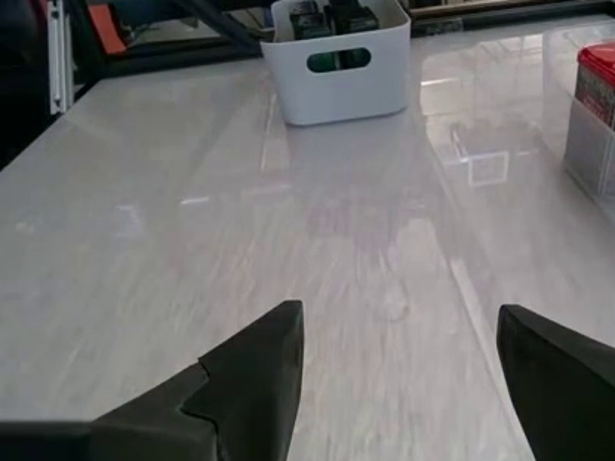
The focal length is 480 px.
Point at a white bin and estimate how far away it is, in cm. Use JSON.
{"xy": [328, 97], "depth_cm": 45.4}
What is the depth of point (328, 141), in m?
0.433
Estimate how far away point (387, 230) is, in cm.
31.9
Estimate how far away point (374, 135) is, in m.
0.434
